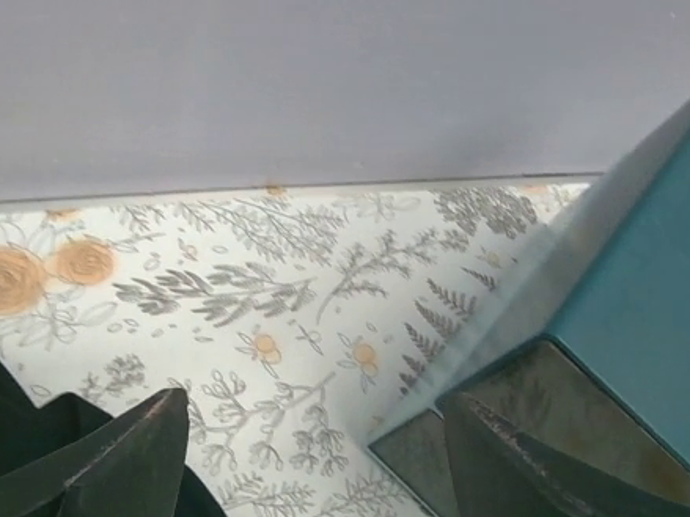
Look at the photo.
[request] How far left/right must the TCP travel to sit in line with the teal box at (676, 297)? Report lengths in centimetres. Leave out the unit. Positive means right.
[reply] +12.8
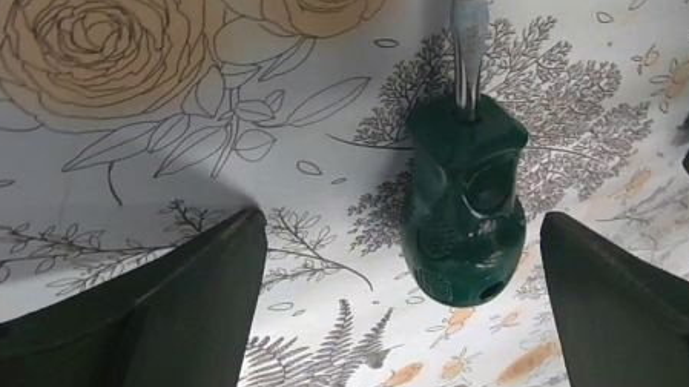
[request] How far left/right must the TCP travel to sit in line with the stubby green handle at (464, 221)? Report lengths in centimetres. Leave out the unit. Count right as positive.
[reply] +1.6
